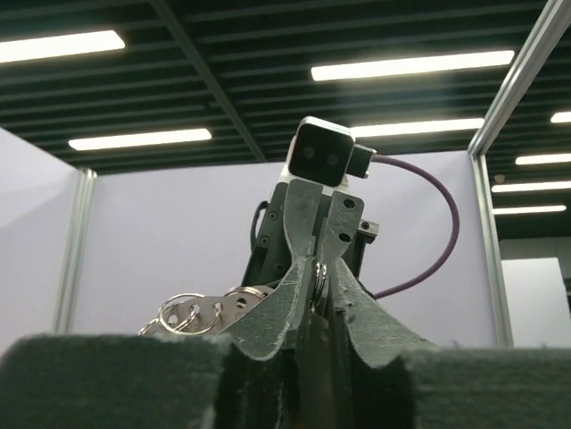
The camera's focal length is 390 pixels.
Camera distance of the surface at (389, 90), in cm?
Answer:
255.3 cm
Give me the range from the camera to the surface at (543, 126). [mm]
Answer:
3010 mm
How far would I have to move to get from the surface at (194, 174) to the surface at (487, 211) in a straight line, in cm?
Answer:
73.8 cm
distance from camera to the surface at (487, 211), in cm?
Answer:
84.8 cm
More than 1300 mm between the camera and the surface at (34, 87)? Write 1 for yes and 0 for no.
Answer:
1
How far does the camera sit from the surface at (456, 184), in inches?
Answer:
35.0 in
